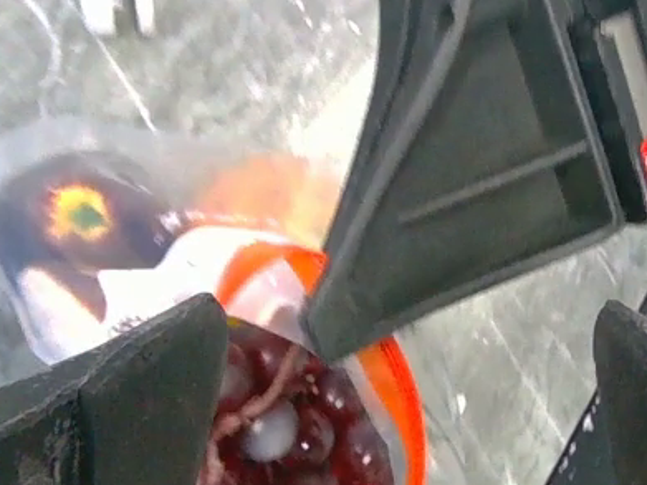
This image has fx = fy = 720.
The spot at pixel (581, 237) appears at a camera distance of 168 millimetres.
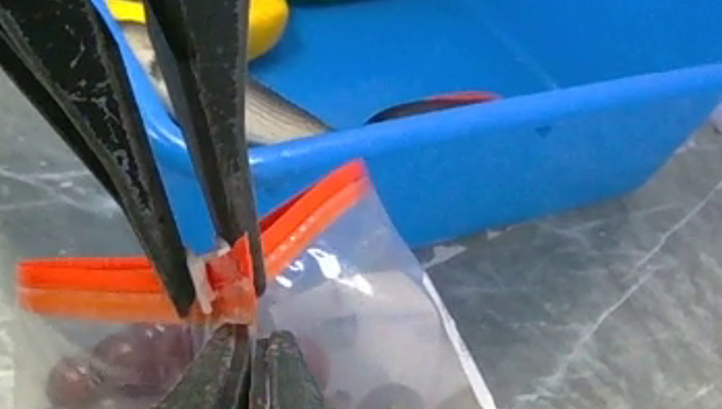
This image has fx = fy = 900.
The spot at pixel (652, 36) appears at a camera distance of 593 millimetres.
